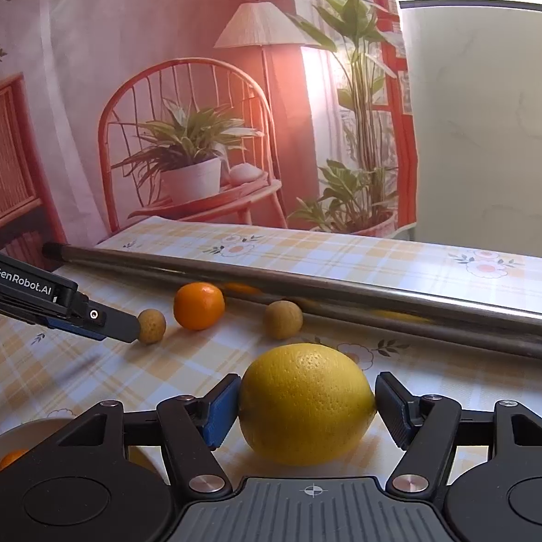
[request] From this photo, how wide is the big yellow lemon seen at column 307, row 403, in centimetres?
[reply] about 4.8 centimetres
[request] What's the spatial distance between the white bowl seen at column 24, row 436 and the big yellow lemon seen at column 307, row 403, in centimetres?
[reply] about 17.9 centimetres
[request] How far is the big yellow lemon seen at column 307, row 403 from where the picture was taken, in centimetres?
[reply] about 10.9 centimetres
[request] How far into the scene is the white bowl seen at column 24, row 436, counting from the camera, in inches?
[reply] about 5.6 inches
